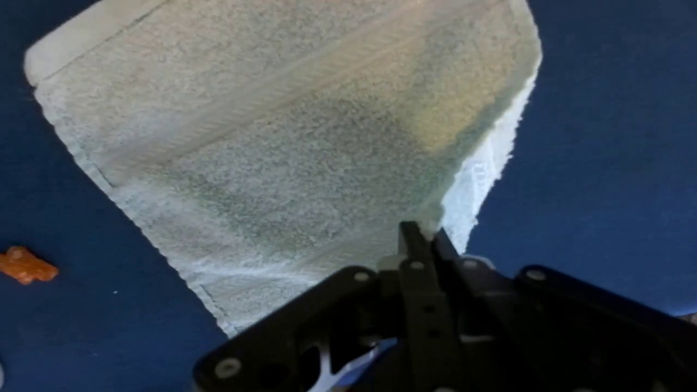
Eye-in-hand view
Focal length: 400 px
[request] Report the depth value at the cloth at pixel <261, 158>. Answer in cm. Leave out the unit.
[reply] 21.4
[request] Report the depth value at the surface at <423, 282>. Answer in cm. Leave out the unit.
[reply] 11.8
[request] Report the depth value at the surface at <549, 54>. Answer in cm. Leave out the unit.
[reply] 17.9
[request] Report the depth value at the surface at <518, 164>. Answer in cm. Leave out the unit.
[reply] 20.1
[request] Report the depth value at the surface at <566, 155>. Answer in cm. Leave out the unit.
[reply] 19.7
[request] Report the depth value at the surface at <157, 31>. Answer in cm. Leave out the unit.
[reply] 19.3
